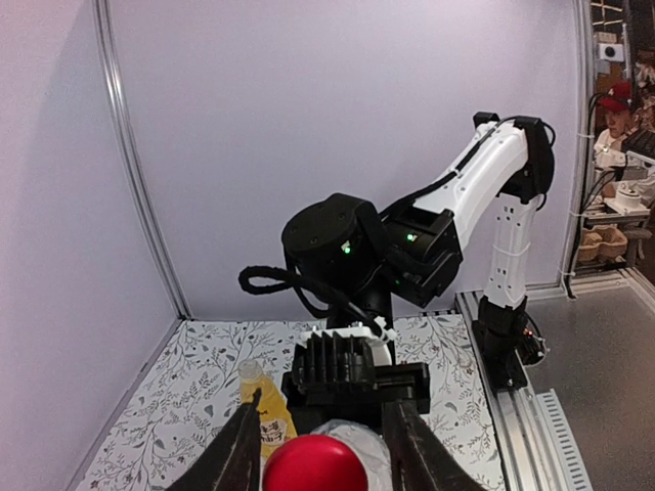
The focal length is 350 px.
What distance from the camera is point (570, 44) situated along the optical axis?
51.6 centimetres

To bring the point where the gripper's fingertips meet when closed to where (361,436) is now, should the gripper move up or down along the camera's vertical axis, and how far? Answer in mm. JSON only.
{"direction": "down", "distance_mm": 61}

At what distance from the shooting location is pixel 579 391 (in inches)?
18.62

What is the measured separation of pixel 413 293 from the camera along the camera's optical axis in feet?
0.945

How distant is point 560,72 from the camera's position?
548 millimetres

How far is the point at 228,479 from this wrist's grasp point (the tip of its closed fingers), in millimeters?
39

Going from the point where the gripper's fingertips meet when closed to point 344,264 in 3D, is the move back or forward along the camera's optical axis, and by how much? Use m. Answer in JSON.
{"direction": "forward", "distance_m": 0.147}

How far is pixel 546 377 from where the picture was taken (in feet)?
1.720

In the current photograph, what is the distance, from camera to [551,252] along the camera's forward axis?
2.358 feet

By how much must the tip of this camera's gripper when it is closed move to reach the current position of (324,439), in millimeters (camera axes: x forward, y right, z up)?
(7, 0, -12)

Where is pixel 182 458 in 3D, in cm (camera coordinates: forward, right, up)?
(48.6, -24.2, -37.3)

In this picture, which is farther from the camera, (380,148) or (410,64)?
(380,148)

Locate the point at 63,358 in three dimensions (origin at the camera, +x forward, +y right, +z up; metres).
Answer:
(0.500, -0.483, -0.218)

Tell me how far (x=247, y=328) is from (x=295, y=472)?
74.9 cm

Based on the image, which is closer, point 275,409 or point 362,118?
point 275,409

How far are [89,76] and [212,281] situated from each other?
595 mm

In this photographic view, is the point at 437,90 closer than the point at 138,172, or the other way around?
the point at 437,90

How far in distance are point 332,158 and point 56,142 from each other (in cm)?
56.3

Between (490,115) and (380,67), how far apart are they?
0.288 metres

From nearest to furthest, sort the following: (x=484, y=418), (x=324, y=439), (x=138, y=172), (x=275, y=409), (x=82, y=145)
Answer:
(x=324, y=439)
(x=275, y=409)
(x=484, y=418)
(x=82, y=145)
(x=138, y=172)

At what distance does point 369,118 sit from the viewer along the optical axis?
0.656 metres

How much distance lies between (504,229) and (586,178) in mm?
372

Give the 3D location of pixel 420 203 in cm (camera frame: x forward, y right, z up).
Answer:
(33.6, 9.5, 3.8)

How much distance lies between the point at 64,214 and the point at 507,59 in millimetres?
914

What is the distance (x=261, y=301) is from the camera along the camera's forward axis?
880 mm

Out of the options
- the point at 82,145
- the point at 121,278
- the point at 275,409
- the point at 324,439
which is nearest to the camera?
the point at 324,439

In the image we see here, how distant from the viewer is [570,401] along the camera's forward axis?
1.516ft
